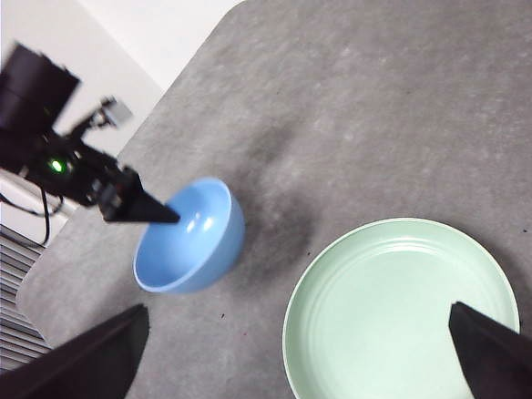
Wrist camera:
vertical offset, wrist-cam image, gripper line to the green plate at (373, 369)
Roughly 17.3 centimetres down.
How far away is the blue bowl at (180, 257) from the hand's fingertips?
My estimate: 39.8 centimetres.
sideways move needed to align with the green plate?
That's 6.3 centimetres to the right.
Tell me how far into the scene the green plate sits, measured from the camera.
Depth: 34.7 centimetres.
